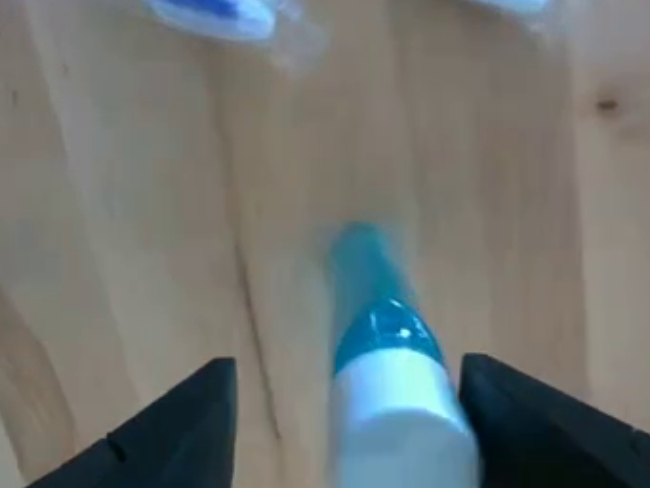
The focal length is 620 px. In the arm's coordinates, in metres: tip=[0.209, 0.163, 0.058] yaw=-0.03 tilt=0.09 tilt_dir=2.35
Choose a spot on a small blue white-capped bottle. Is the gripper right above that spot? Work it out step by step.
Small blue white-capped bottle: at (393, 422)
Going straight down, the gripper lands at: (361, 387)
Error right in the picture ≈ 0.005 m
Error up in the picture ≈ 0.002 m
Picture right, in the arm's axes = (cos(yaw), sin(yaw)) = (cos(-0.03), sin(-0.03)) = (1.000, -0.030)
Picture up, in the arm's axes = (-sin(yaw), cos(yaw)) = (0.030, 1.000)
Move = error right × picture right + error up × picture up = 0.005 × (1.000, -0.030) + 0.002 × (0.030, 1.000) = (0.005, 0.002) m
New position = tip + move = (0.209, 0.163) + (0.005, 0.002) = (0.214, 0.165) m
Distance to move = √(0.005² + 0.002²) = 0.005 m
Lined up (within 0.02 m)? 0.005 < 0.02, so yes
